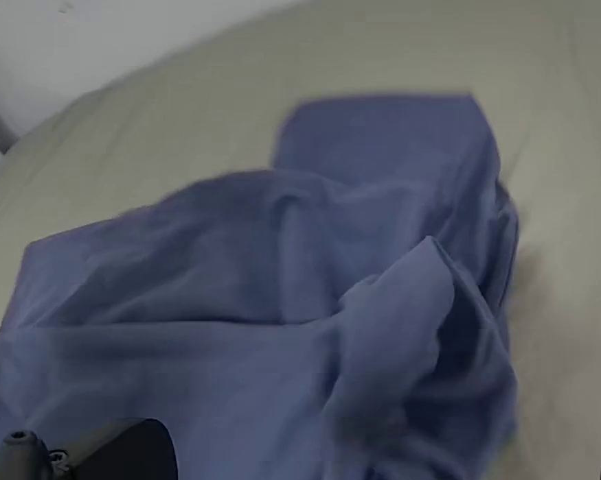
Operator: how much further is the surface at (49, 277) than the surface at (261, 190) from the cam
Answer in centimeters.
Robot: 9.7
Operator: Say the depth of the surface at (205, 142). Answer in centimeters.
Robot: 47.2
Operator: Could you estimate how far the surface at (233, 298) is from the camera (centimeters)?
Robot: 28.2
Operator: what is distance of the surface at (238, 284) to the camera
Answer in centimeters.
Robot: 28.9
Operator: Depth reading at the surface at (543, 347) (centimeters)?
Robot: 18.5
Operator: Estimate depth: the surface at (310, 16). Answer in centimeters.
Robot: 67.4
Operator: If you measured straight from the surface at (261, 190) to the surface at (238, 284) with a ruler, what would you get (centimeters)?
Robot: 8.3
